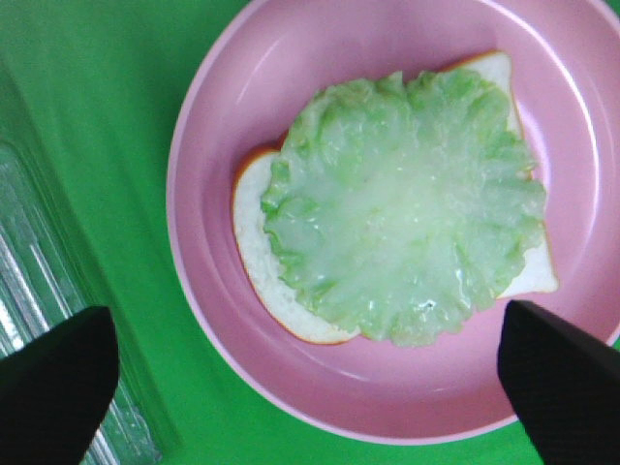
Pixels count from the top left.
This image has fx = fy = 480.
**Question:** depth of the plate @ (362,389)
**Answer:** 0.229 m.

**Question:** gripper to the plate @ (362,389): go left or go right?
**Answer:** Right, as far as I can tell.

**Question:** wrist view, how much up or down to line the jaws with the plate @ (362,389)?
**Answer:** Looks like 0.088 m down.

